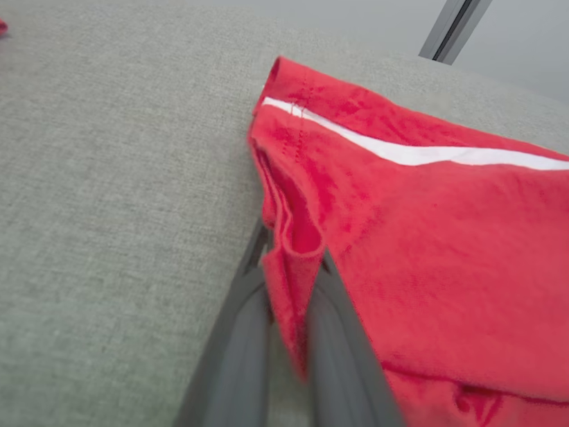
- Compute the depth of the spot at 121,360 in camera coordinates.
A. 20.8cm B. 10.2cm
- B.
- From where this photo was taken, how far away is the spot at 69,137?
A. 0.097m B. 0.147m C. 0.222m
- B.
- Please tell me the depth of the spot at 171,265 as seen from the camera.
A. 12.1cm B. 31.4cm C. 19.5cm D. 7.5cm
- A.
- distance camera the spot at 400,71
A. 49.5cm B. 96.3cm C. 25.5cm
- C.
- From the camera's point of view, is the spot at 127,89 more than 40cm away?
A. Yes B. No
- B.
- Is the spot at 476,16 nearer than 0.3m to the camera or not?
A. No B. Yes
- A.
